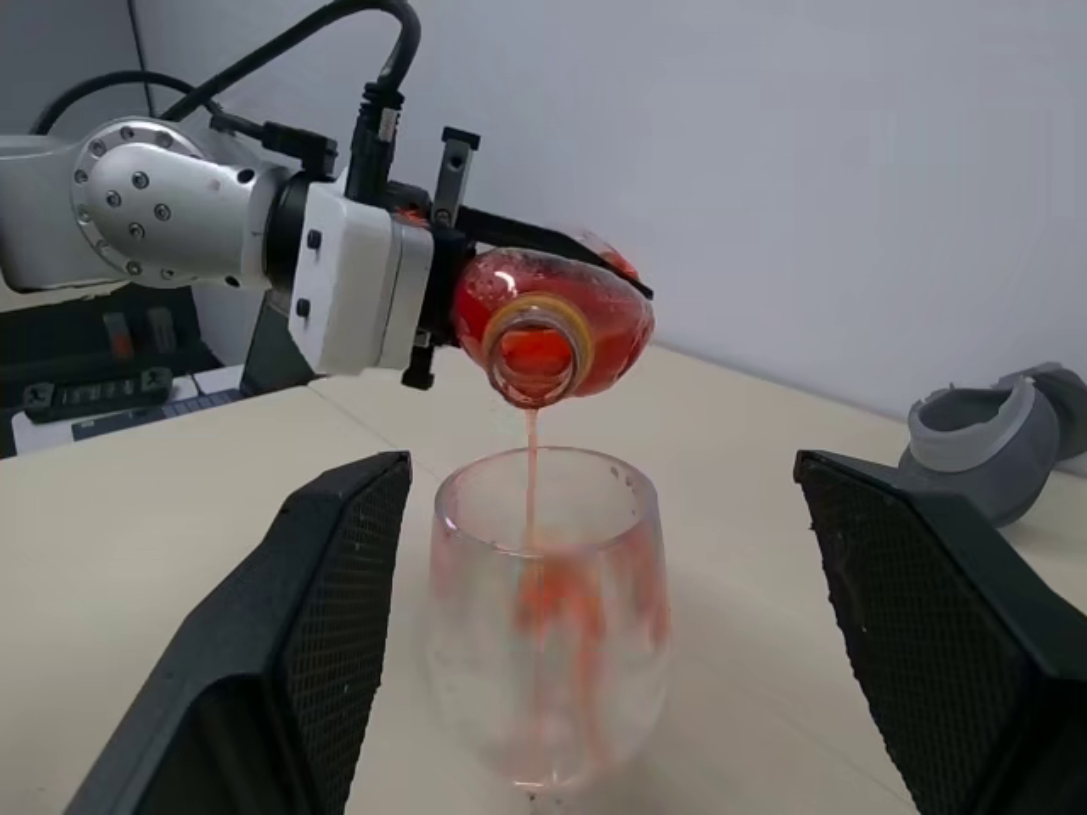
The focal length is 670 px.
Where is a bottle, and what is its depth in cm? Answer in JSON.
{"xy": [556, 326], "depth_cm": 18.2}
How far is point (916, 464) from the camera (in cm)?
47.3
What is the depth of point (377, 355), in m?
0.215
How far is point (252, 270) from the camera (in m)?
0.242
